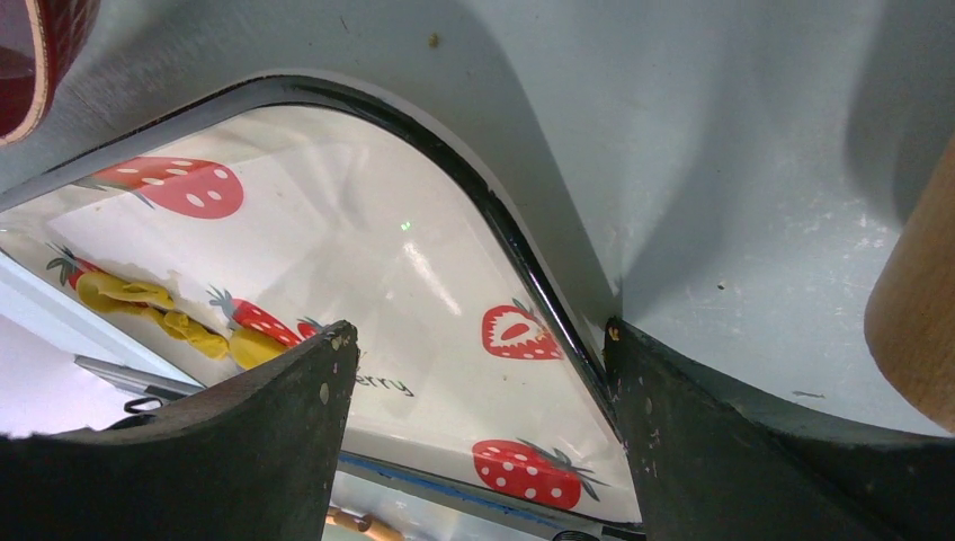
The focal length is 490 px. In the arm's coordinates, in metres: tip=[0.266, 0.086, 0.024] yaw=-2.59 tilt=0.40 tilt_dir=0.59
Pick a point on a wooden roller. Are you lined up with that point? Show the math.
Wooden roller: pixel (910, 310)
Where the gripper would land: (492, 303)
Error right in the picture ≈ 0.076 m
Error up in the picture ≈ 0.067 m
Picture right, in the arm's axes = (cos(yaw), sin(yaw)) = (cos(-2.59), sin(-2.59)) = (-0.852, -0.524)
Picture up, in the arm's axes = (-sin(yaw), cos(yaw)) = (0.524, -0.852)
Move = error right × picture right + error up × picture up = 0.076 × (-0.852, -0.524) + 0.067 × (0.524, -0.852) = (-0.030, -0.097) m
Goal = tip + move = (0.266, 0.086) + (-0.030, -0.097) = (0.236, -0.011) m
Length of the move = √((-0.030)² + (-0.097)²) = 0.102 m
Lined up (within 0.02 m)? 0.102 ≥ 0.02, so no
